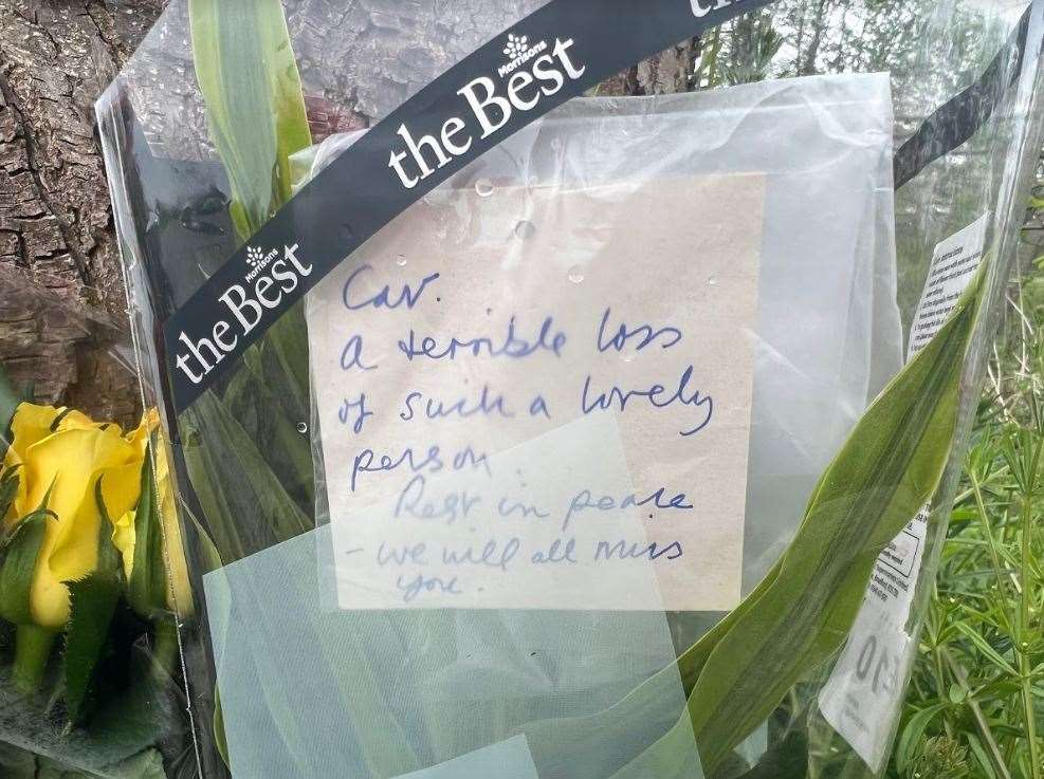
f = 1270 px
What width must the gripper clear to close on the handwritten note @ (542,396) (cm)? 9.7 cm
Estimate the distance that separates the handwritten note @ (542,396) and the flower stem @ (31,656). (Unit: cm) 12.7 cm
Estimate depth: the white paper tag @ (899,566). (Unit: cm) 26.1 cm
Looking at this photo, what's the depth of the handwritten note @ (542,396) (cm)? 24.6 cm
